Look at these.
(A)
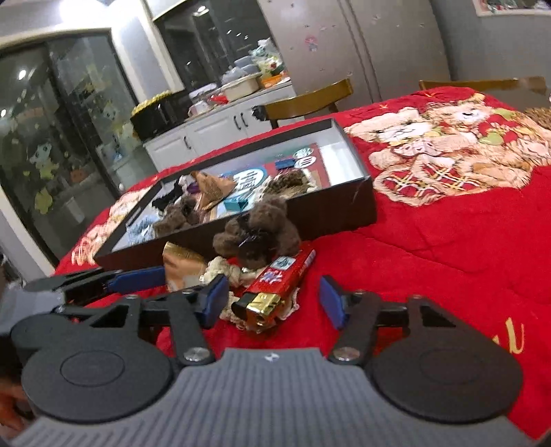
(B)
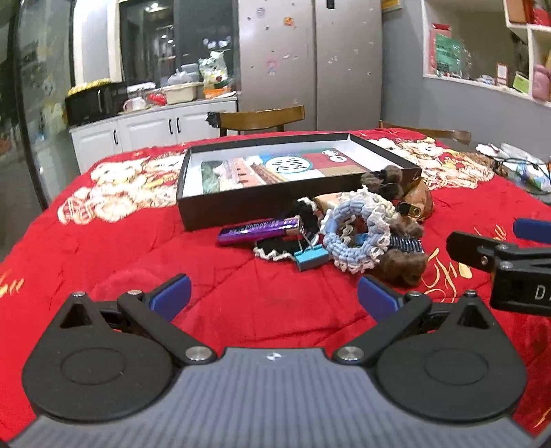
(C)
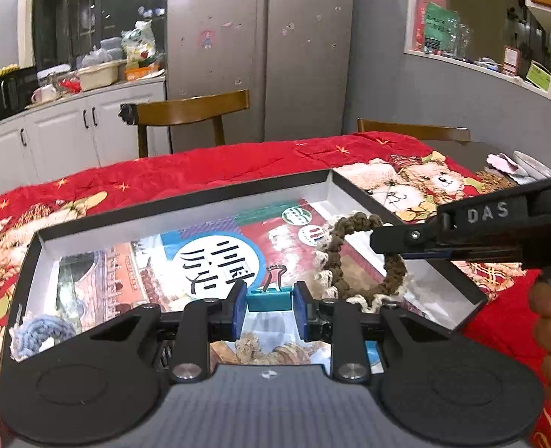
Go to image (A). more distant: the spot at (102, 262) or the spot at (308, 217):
the spot at (102, 262)
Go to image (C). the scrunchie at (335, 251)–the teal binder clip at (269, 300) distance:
2.8 in
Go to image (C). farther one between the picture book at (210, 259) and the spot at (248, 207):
the spot at (248, 207)
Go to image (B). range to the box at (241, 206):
10.7 in
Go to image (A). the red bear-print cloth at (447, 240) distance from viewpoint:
5.8 in
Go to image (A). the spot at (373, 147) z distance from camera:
12.1 in
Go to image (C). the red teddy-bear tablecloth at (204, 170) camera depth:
14.9 in
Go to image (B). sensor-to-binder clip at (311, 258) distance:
8.2 in
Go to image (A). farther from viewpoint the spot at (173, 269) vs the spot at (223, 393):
the spot at (173, 269)
